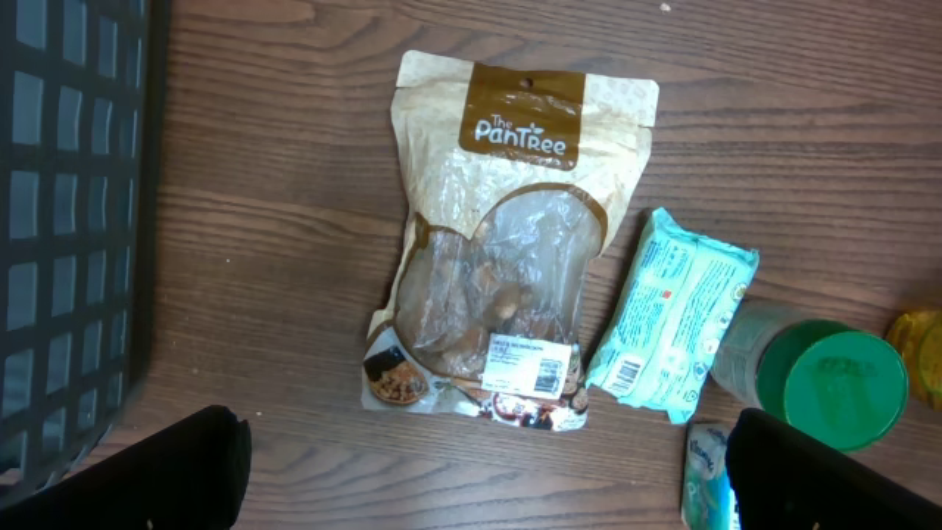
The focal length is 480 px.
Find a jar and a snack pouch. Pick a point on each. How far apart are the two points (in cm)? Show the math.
Jar: at (802, 367), depth ≈ 24.2 cm
Snack pouch: at (524, 142), depth ≈ 27.8 cm
Gap in the image plane ≈ 18.6 cm
Depth gap = 27.8 - 24.2 = 3.6 cm
Distance = sqrt(gap in the image plane^2 + depth gap^2) = sqrt(18.6^2 + 3.6^2) = 18.9 cm
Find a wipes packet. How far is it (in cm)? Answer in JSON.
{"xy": [708, 505], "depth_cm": 30.1}
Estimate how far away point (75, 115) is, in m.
0.206
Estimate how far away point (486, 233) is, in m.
0.281
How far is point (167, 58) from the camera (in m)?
0.293
